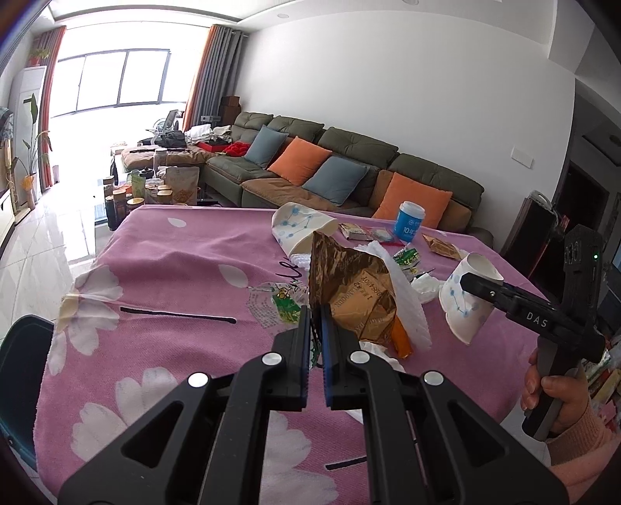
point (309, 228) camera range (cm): 33
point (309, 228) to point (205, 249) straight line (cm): 14
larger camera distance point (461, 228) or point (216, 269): point (461, 228)
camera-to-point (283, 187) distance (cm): 173
